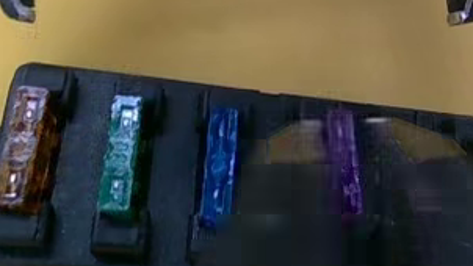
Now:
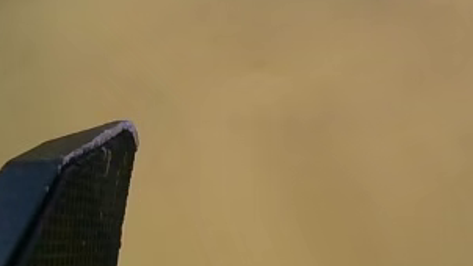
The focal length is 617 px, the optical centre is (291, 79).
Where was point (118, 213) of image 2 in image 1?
on the gripper
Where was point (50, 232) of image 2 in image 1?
on the gripper
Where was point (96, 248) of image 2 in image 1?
on the gripper
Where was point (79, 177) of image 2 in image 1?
on the gripper
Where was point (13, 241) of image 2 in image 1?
on the gripper
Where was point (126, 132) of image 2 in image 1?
on the gripper
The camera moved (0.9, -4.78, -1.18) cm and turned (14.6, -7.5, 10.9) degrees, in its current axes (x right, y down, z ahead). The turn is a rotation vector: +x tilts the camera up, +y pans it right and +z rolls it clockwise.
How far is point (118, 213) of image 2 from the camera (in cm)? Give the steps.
Same point in image 1: it moves with the camera, so can't triangulate
Depth ≈ 9.4 cm
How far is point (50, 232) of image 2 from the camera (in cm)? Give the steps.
Same point in image 1: it moves with the camera, so can't triangulate
Depth ≈ 6.7 cm
